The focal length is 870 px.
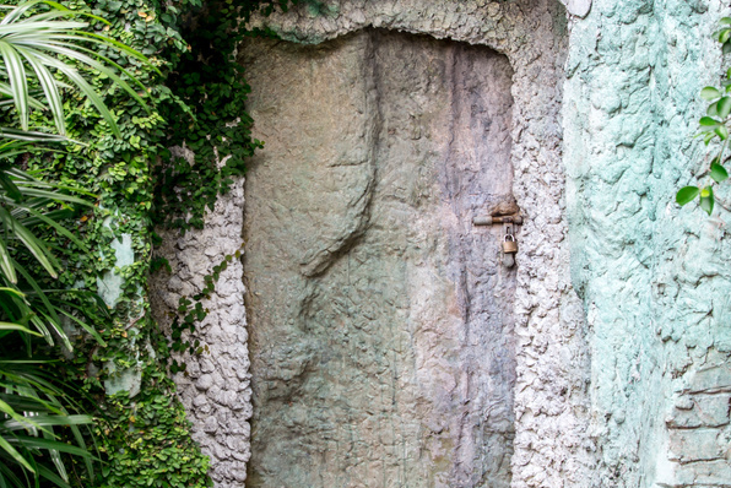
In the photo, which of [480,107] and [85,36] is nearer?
[85,36]

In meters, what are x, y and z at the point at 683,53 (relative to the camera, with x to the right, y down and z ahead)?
(1.11, -0.67, 3.19)

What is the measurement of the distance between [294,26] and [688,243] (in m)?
1.88

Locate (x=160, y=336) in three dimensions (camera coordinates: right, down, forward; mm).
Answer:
(-829, 374, 3442)

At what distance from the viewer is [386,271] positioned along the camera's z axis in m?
4.05

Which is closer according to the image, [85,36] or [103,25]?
[85,36]

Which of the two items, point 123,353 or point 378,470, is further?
point 378,470

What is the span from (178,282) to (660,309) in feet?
6.40

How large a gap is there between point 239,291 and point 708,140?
2.06 m

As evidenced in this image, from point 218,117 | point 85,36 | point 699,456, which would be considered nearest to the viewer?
point 85,36

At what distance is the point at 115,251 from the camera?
10.4ft

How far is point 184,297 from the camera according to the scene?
3785 millimetres

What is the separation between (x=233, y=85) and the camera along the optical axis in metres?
3.85

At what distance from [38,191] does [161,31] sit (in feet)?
2.92

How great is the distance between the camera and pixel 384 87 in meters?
4.08

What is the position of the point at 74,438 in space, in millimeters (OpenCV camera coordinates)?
(-1022, 684, 2964)

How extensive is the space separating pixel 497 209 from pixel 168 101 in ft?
5.34

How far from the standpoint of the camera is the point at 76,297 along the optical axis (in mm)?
3053

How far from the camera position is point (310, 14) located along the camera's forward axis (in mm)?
3901

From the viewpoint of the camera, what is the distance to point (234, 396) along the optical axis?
12.4 ft

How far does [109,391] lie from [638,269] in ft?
6.78

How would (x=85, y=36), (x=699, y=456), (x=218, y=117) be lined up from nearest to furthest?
(x=85, y=36) < (x=699, y=456) < (x=218, y=117)

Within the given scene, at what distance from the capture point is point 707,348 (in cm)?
311
